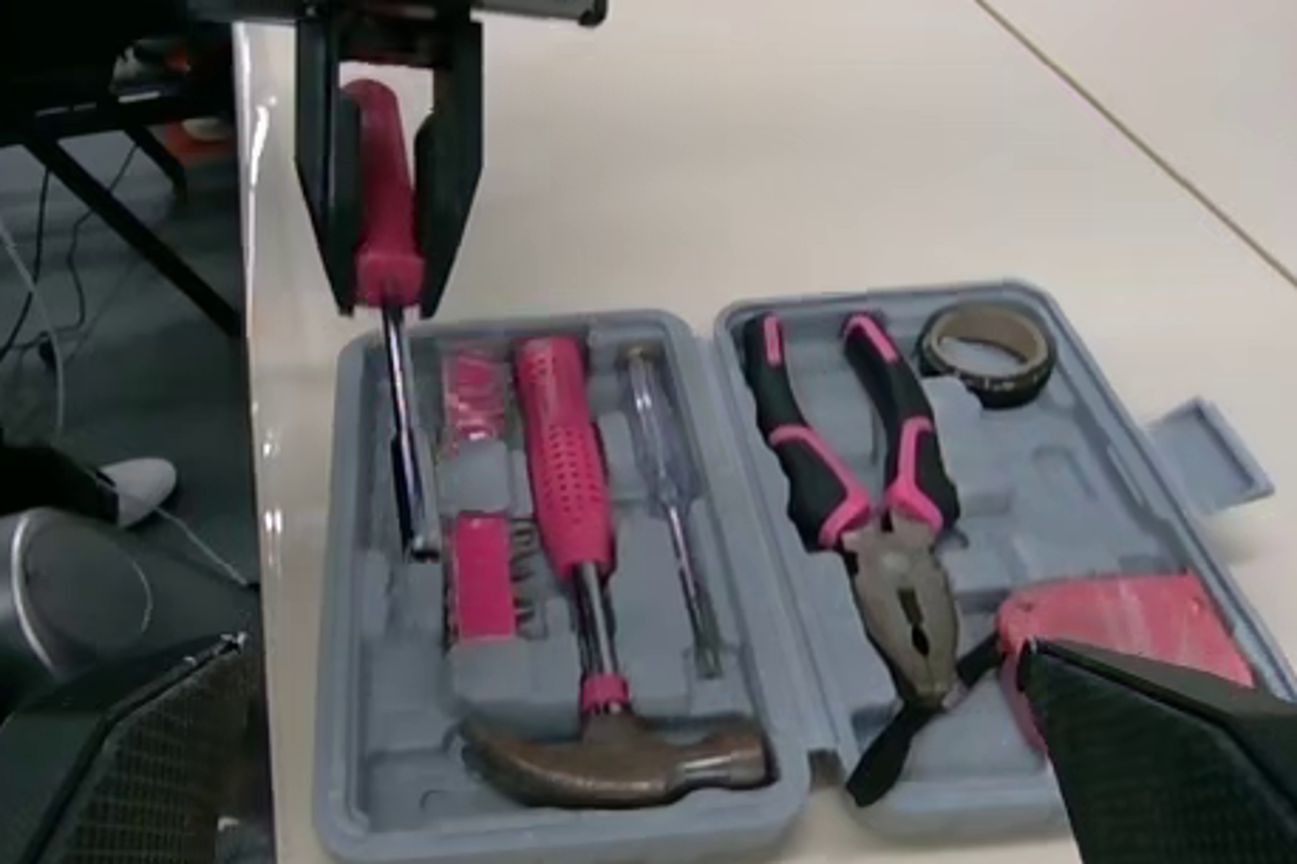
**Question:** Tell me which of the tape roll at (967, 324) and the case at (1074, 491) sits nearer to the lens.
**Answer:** the case

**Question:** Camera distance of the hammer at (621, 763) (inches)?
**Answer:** about 10.6 inches

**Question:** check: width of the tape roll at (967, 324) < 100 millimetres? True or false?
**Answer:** true

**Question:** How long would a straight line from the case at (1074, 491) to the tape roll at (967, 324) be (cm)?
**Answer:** about 8.0 centimetres

